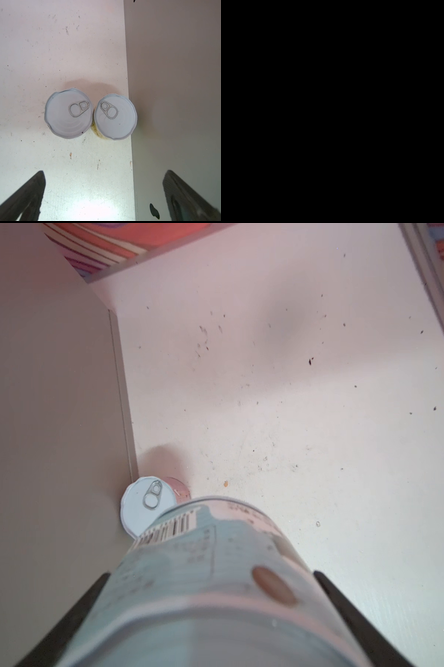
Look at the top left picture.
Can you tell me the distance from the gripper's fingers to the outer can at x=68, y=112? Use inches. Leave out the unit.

4.7

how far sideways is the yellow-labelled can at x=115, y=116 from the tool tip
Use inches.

right 0.9

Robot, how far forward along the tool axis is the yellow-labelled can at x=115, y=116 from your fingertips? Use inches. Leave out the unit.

4.7

